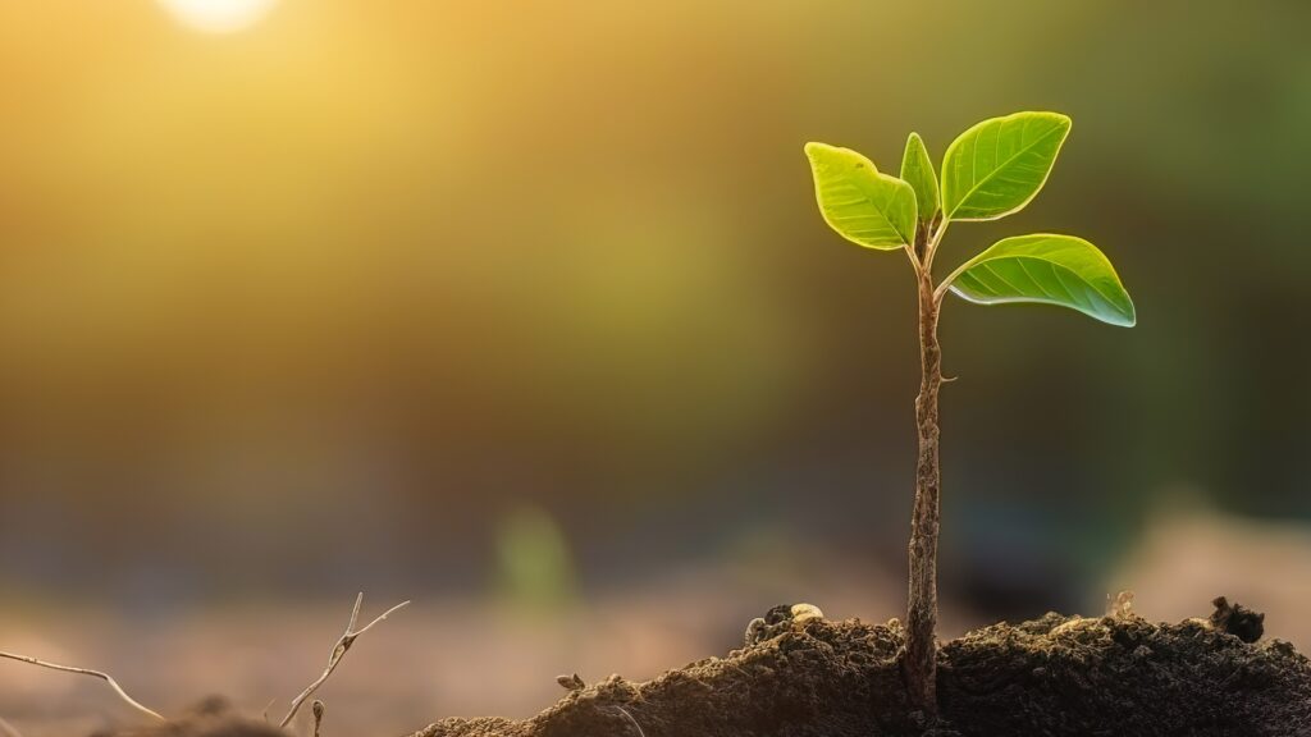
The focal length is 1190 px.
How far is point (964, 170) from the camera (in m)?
0.274
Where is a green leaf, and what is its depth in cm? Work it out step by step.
Pixel: (1046, 277)
Edges: (962, 265), (1128, 293)
Span in the image = √((1128 - 962)² + (293 - 265)²) = 168 px
Physical span ≈ 3.9 cm
Depth = focal length · physical span / span in the image = 1190 · 3.9 / 168 = 27.6 cm
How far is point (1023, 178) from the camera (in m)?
0.274
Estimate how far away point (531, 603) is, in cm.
37.8
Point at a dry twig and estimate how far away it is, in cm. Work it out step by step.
Pixel: (338, 653)
Edges: (279, 726), (401, 602)
Span in the image = √((401 - 279)² + (726 - 602)²) = 174 px
Physical span ≈ 3.9 cm
Depth = focal length · physical span / span in the image = 1190 · 3.9 / 174 = 26.7 cm
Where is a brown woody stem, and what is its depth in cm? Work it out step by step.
Pixel: (923, 515)
Edges: (923, 712), (927, 274)
Span in the image = √((927 - 923)² + (712 - 274)²) = 438 px
Physical span ≈ 10.2 cm
Depth = focal length · physical span / span in the image = 1190 · 10.2 / 438 = 27.7 cm
